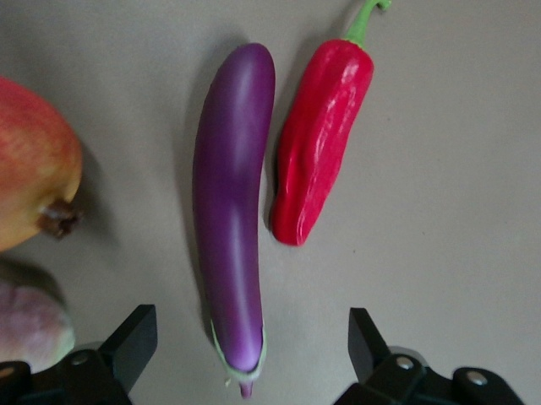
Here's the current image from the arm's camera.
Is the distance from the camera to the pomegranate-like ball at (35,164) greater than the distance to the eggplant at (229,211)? no
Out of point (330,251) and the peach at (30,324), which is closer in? the peach at (30,324)
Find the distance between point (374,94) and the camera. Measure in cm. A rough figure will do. ~23 cm
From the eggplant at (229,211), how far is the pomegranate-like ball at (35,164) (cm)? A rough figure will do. ~10 cm
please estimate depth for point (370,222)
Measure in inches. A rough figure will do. ~11 in
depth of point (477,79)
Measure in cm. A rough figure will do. ~26 cm
